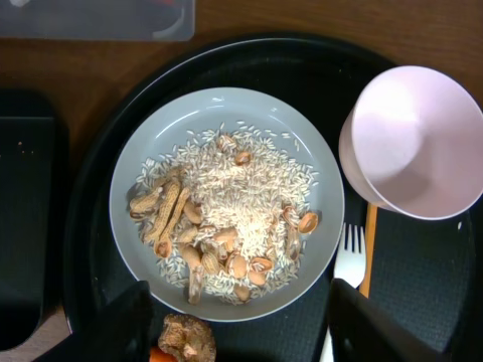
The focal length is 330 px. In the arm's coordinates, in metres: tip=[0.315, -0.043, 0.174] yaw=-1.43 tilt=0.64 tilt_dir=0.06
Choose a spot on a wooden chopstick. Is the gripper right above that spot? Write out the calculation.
Wooden chopstick: at (370, 220)
Spot straight below the gripper: (228, 261)
Error right in the picture: about 0.122 m
Error up in the picture: about 0.033 m
Picture right, in the arm's axes = (cos(yaw), sin(yaw)) = (cos(-1.43), sin(-1.43)) = (0.140, -0.990)
Picture up, in the arm's axes = (-sin(yaw), cos(yaw)) = (0.990, 0.140)
Move = error right * picture right + error up * picture up = 0.122 * (0.140, -0.990) + 0.033 * (0.990, 0.140) = (0.050, -0.116) m
Goal = tip + move = (0.315, -0.043) + (0.050, -0.116) = (0.365, -0.159) m
Length of the move = sqrt(0.050^2 + (-0.116)^2) = 0.126 m
Lined up (within 0.02 m)? 0.126 >= 0.02, so no
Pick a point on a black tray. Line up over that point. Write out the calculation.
Black tray: at (310, 69)
Spot straight below the gripper: (228, 261)
Error right in the picture: about 0.074 m
Error up in the picture: about 0.173 m
Picture right, in the arm's axes = (cos(yaw), sin(yaw)) = (cos(-1.43), sin(-1.43)) = (0.140, -0.990)
Picture up, in the arm's axes = (-sin(yaw), cos(yaw)) = (0.990, 0.140)
Move = error right * picture right + error up * picture up = 0.074 * (0.140, -0.990) + 0.173 * (0.990, 0.140) = (0.182, -0.049) m
Goal = tip + move = (0.315, -0.043) + (0.182, -0.049) = (0.497, -0.092) m
Length of the move = sqrt(0.182^2 + (-0.049)^2) = 0.188 m
Lined up to begin with (within 0.02 m)? 0.188 >= 0.02, so no
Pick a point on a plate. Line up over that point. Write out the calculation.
Plate: at (212, 109)
Spot straight below the gripper: (228, 261)
Error right in the picture: about -0.015 m
Error up in the picture: about 0.127 m
Picture right, in the arm's axes = (cos(yaw), sin(yaw)) = (cos(-1.43), sin(-1.43)) = (0.140, -0.990)
Picture up, in the arm's axes = (-sin(yaw), cos(yaw)) = (0.990, 0.140)
Move = error right * picture right + error up * picture up = -0.015 * (0.140, -0.990) + 0.127 * (0.990, 0.140) = (0.124, 0.033) m
Goal = tip + move = (0.315, -0.043) + (0.124, 0.033) = (0.439, -0.010) m
Length of the move = sqrt(0.124^2 + 0.033^2) = 0.128 m
Lined up to begin with (within 0.02 m)? 0.128 >= 0.02, so no
